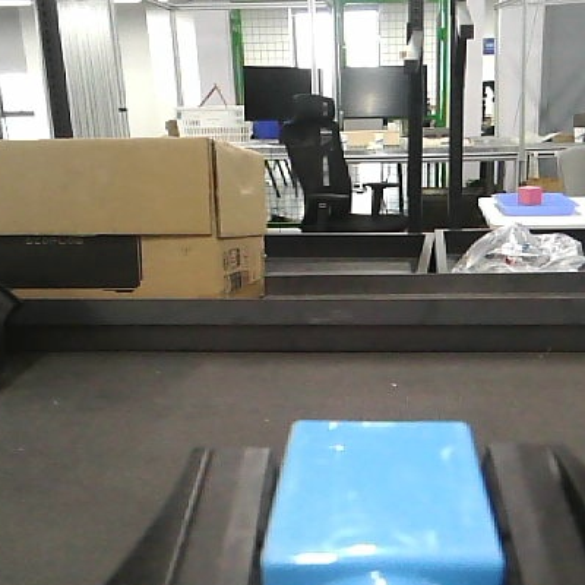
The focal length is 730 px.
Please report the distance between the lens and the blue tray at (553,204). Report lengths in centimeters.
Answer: Approx. 220.0 centimeters
